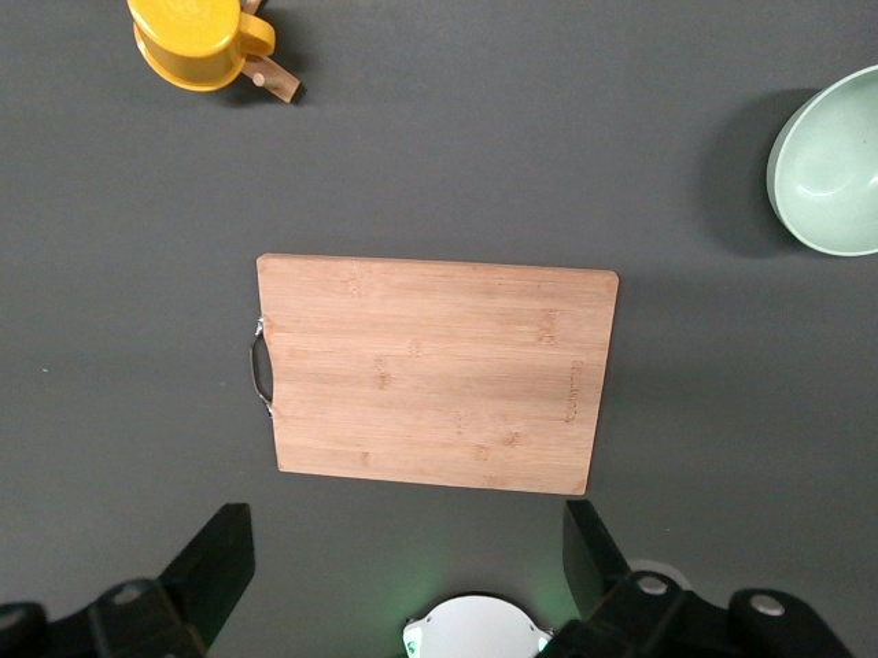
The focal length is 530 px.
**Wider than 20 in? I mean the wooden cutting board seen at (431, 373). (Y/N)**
N

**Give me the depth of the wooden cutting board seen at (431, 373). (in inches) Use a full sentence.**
The depth of the wooden cutting board seen at (431, 373) is 20.5 in.

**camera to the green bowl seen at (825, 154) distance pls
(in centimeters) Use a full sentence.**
The green bowl seen at (825, 154) sits 42.9 cm from the camera.

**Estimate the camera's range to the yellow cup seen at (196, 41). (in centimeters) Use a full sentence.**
The yellow cup seen at (196, 41) is at a depth of 34.6 cm.

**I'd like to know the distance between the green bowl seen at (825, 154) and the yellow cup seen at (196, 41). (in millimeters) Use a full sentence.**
As the crow flies, the green bowl seen at (825, 154) to the yellow cup seen at (196, 41) is 482 mm.

